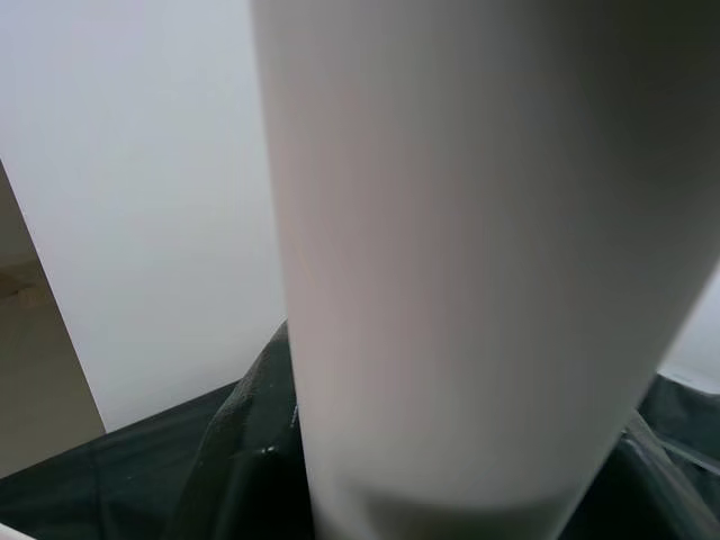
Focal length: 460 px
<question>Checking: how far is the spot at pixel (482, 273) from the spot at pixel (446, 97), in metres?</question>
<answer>0.019</answer>
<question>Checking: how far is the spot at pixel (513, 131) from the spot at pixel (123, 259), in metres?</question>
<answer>0.579</answer>
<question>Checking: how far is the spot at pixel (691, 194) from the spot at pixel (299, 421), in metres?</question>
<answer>0.055</answer>
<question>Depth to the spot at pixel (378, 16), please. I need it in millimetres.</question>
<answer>43</answer>
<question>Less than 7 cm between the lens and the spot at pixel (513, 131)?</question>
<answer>yes</answer>
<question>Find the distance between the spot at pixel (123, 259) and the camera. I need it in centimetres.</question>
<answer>54.0</answer>
